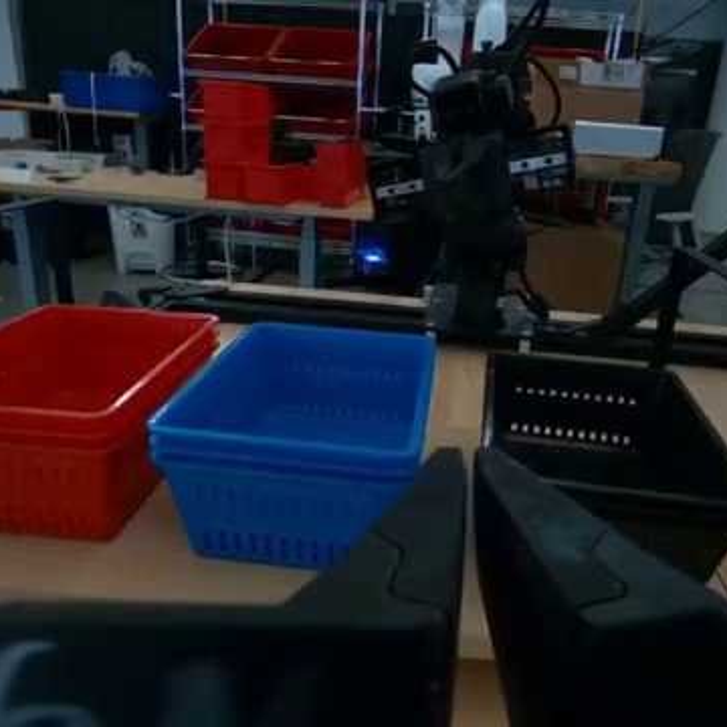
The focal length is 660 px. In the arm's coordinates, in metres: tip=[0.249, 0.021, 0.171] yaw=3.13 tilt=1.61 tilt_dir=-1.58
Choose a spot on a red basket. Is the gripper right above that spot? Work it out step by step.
Red basket: pixel (7, 421)
Going straight down, the gripper lands: below the image
Offset right in the image ≈ -0.177 m
Offset up in the image ≈ 0.150 m
Image right, in the arm's axes = (cos(yaw), sin(yaw)) = (cos(3.13), sin(3.13)) = (-1.000, 0.012)
Image up, in the arm's axes = (-sin(yaw), cos(yaw)) = (-0.012, -1.000)
Move = offset right · image right + offset up · image up = -0.177 · (-1.000, 0.012) + 0.150 · (-0.012, -1.000) = (0.175, -0.152) m
New position = tip + move = (0.249, 0.021) + (0.175, -0.152) = (0.424, -0.131) m
Length of the move = √(0.175² + (-0.152)²) = 0.232 m
Lined up (within 0.02 m)? 0.232 ≥ 0.02, so no
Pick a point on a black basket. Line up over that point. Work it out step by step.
Black basket: pixel (600, 423)
Going straight down, the gripper lands: below the image
Offset right in the image ≈ 0.109 m
Offset up in the image ≈ 0.273 m
Image right, in the arm's axes = (cos(yaw), sin(yaw)) = (cos(3.13), sin(3.13)) = (-1.000, 0.012)
Image up, in the arm's axes = (-sin(yaw), cos(yaw)) = (-0.012, -1.000)
Move = offset right · image right + offset up · image up = 0.109 · (-1.000, 0.012) + 0.273 · (-0.012, -1.000) = (-0.112, -0.272) m
New position = tip + move = (0.249, 0.021) + (-0.112, -0.272) = (0.137, -0.251) m
Length of the move = √((-0.112)² + (-0.272)²) = 0.294 m
Lined up before moving (within 0.02 m)? 0.294 ≥ 0.02, so no
